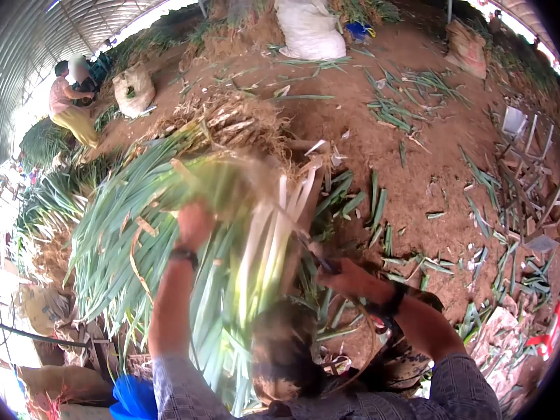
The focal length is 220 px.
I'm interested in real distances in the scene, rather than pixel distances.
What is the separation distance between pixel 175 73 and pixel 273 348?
318.1cm

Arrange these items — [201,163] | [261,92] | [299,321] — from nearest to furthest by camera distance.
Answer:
[299,321] → [201,163] → [261,92]

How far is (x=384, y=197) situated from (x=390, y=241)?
21.0cm

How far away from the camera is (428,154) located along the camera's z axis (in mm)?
974

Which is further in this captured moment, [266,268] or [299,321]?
[266,268]

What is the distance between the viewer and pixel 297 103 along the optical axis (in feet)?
4.189

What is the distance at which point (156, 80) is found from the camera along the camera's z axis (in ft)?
7.377

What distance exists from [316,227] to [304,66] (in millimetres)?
1380

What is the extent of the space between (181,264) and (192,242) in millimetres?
53

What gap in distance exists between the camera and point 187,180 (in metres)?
0.592

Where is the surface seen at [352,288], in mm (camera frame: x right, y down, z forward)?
(139, 149, 375)

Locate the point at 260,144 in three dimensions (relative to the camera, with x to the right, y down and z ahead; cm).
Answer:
(-7.0, -23.9, 75.9)

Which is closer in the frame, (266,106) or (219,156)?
(219,156)

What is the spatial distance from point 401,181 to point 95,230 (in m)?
1.265

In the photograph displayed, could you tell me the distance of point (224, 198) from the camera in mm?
662

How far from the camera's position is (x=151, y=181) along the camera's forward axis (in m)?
0.560

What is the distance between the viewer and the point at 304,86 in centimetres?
136.8

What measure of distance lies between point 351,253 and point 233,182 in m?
0.567

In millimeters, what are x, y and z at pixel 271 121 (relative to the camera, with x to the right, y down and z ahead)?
(-30, -344, 786)

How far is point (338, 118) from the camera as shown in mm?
1194

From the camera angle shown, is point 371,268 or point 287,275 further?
point 371,268

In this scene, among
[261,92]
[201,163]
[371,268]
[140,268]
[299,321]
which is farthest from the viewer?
[261,92]

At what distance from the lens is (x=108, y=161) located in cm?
160.8
